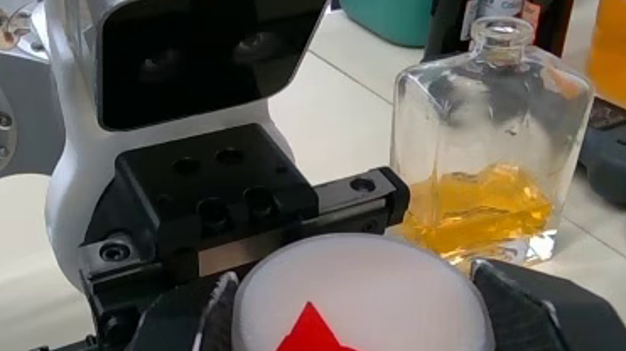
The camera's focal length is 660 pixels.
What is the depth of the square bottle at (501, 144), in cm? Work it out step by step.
Real span ≈ 10.0 cm
Edges: (393, 115), (574, 164)
Span in pixels = √((574 - 393)² + (164 - 115)²) = 188 px
Distance from the camera = focal length · real span / span in pixels = 660 · 10.0 / 188 = 35.1 cm
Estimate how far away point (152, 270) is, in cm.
12.9
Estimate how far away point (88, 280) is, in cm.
12.7
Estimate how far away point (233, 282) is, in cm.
9.4
